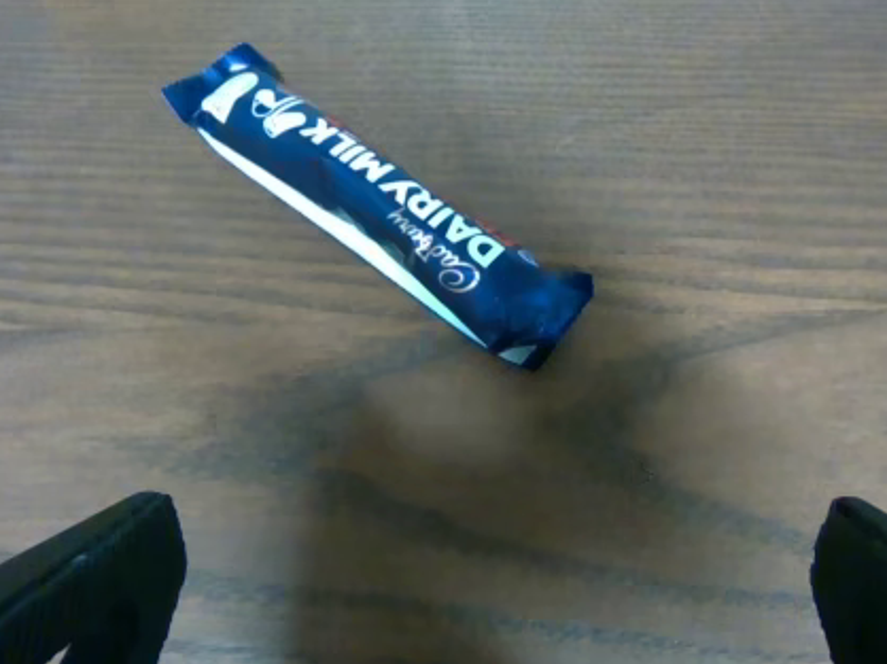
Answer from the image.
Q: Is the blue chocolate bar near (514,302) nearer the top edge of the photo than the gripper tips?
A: Yes.
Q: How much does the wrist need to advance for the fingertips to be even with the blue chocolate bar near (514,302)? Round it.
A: 0.10m.
